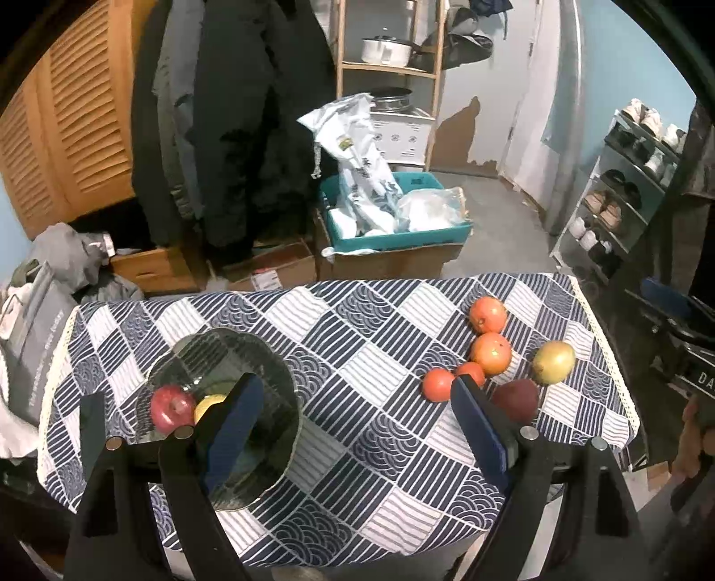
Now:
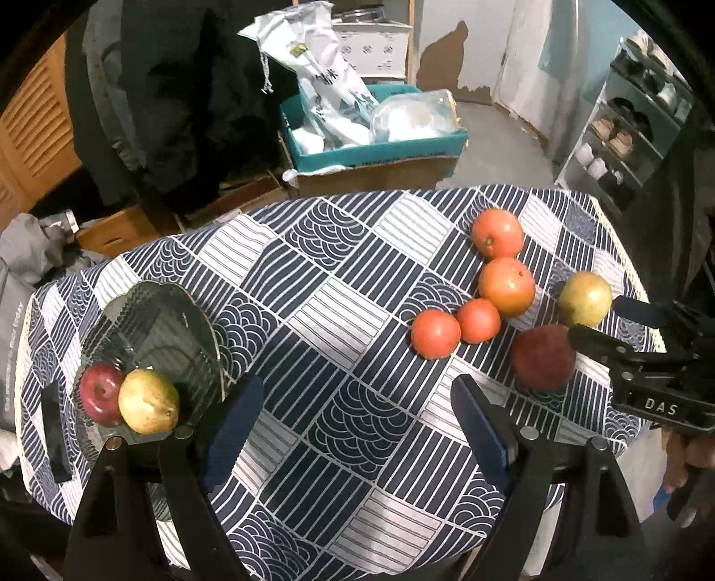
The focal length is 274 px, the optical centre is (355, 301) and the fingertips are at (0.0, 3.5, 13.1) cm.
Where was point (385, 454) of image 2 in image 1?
[402, 465]
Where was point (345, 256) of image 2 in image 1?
[378, 328]
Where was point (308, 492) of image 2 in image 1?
[348, 488]
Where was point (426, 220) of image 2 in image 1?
[436, 303]
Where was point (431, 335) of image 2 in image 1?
[436, 386]
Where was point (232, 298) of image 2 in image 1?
[294, 350]
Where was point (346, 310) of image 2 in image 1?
[379, 366]
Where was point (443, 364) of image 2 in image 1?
[443, 406]
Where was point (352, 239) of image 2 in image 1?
[383, 315]
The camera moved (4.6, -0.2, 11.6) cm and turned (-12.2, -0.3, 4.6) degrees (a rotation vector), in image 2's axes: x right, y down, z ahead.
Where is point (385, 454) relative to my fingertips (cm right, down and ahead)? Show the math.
Same point in image 1: (402, 465)
Lens distortion: too large to triangulate
Depth by eye ≈ 20.7 cm
Right of the camera ≈ 2.5 cm
Down from the camera ≈ 13.1 cm
Offset = (right, down, depth) - fingertips = (2.5, 13.1, 20.7) - (0.0, 3.5, 13.1) = (2.5, 9.6, 7.6) cm
Would closing now pinch that exact spot? no
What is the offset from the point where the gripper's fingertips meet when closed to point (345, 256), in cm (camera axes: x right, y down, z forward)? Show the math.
Same point in image 1: (378, 328)
Lens distortion: small
With the camera's turn undone = (378, 328) rotated by (12.2, 0.3, -4.6) degrees = (379, 267)
Disparity in x = 379 - 345 = 34 px
Pixels from centre = 379 - 355 = 24 px
Depth = (focal length * move right - pixels from centre * move ahead) / disparity = (274 * 4.6 - 24 * 11.6) / 34 = (1260.4 - 278.4) / 34 = 982 / 34 = 28.9 cm
Right of the camera = (x - centre x) * depth / focal length = (345 - 355) * 28.9 / 274 = -1.1 cm
Down from the camera = (y - centre y) * depth / focal length = (256 - 301) * 28.9 / 274 = -4.7 cm
Offset = (right, down, depth) - fingertips = (-1.1, -4.7, 28.9) - (0.0, 3.5, 13.1) = (-1.1, -8.2, 15.8) cm
Would closing now pinch that exact spot? no
